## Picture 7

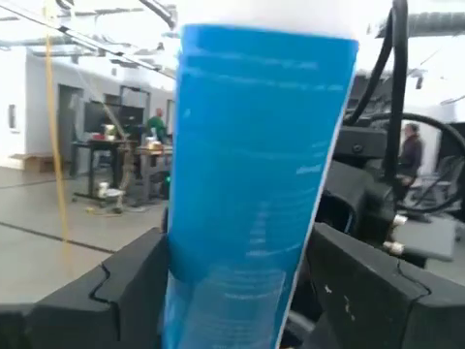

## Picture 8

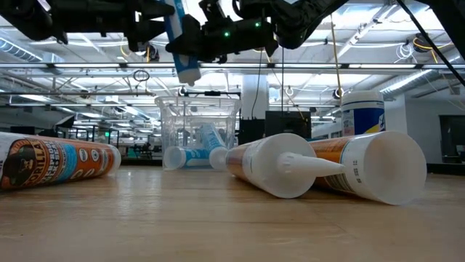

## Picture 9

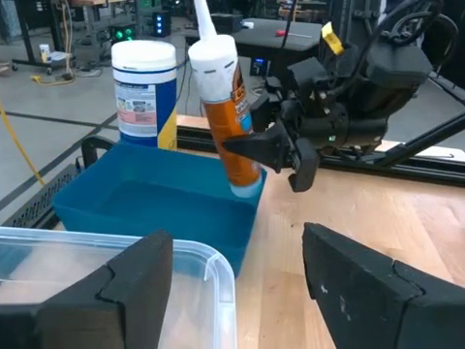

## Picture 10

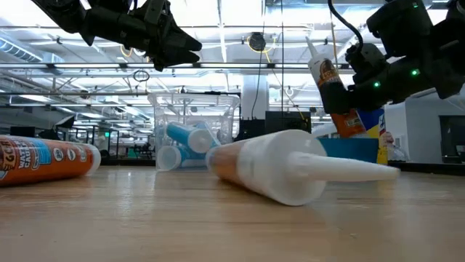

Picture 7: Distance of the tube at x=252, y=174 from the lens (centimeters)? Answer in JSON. {"estimate_cm": 7.6}
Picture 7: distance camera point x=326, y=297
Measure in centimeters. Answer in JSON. {"estimate_cm": 9.2}
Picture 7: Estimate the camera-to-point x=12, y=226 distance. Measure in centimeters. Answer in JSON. {"estimate_cm": 318.9}
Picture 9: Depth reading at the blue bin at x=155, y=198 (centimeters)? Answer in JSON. {"estimate_cm": 49.4}
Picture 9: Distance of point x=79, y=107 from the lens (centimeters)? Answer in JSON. {"estimate_cm": 297.4}
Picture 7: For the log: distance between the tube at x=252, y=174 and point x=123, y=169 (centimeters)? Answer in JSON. {"estimate_cm": 477.5}
